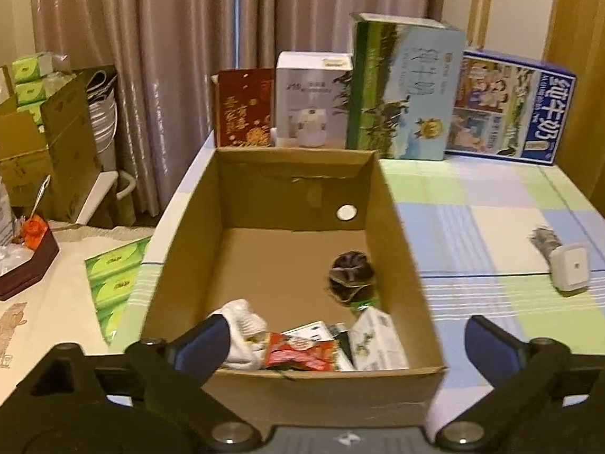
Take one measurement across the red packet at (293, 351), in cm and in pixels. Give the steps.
Real size ~ 6.3 cm
Opposite edges: (267, 349), (335, 356)
Size in pixels = sqrt((335 - 267)**2 + (356 - 349)**2) = 68 px
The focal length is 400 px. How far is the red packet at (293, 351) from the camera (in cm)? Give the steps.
Distance = focal length * real size / size in pixels = 400 * 6.3 / 68 = 37.1 cm
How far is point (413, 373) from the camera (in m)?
0.242
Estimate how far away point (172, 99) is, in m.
1.546
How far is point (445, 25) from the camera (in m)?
0.673
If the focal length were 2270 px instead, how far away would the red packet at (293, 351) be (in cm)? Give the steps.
Distance = focal length * real size / size in pixels = 2270 * 6.3 / 68 = 210.3 cm
